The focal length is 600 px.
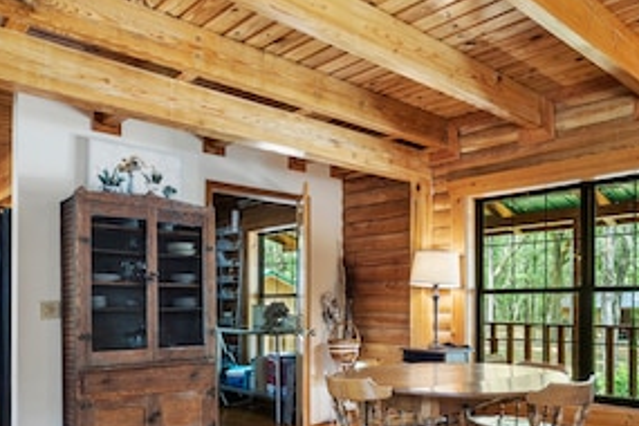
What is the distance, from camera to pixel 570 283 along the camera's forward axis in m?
4.41

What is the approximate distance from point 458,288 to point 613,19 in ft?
7.83

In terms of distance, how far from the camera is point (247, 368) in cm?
681

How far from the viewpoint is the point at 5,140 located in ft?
18.8

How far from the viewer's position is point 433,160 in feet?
17.8

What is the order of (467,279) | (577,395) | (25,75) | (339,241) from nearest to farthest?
(577,395), (25,75), (467,279), (339,241)

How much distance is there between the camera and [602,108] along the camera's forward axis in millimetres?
4327

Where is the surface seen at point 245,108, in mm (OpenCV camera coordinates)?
(-477, -668, 4255)

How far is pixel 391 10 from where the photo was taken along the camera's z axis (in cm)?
343

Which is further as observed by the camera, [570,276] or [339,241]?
[339,241]

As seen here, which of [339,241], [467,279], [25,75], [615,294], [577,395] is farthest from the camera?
[339,241]

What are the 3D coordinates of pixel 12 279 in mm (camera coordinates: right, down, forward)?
(-2073, 486, 4256)

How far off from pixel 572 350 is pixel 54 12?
394 centimetres

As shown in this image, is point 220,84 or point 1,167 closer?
point 220,84

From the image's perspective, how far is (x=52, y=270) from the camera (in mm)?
4408

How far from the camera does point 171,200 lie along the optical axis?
4.61 metres

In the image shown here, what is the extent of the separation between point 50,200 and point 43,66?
130cm

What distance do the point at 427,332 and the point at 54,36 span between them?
11.8 feet

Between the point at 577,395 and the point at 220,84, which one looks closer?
the point at 577,395

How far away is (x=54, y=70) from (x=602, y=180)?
3.63m

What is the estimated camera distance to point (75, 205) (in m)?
4.21

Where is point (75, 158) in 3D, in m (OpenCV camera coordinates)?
(-1.74, -0.35, 4.60)

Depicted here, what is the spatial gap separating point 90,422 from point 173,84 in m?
2.26
